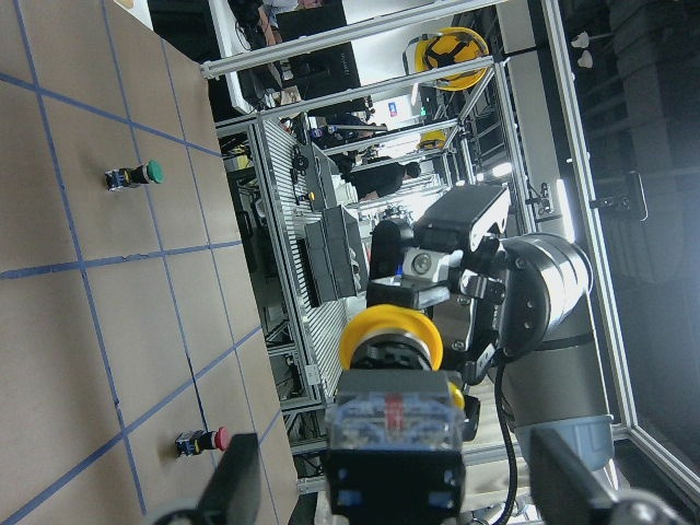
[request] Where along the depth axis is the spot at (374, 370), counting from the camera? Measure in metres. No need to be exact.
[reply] 0.17 m
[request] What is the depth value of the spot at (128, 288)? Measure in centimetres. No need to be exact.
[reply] 79 cm
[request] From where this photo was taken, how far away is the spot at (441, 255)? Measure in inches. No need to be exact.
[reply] 8 in
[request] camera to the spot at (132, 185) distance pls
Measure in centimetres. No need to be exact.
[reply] 82 cm
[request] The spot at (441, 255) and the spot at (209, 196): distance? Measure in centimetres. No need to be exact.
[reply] 108 cm
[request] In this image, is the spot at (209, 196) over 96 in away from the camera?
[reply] no
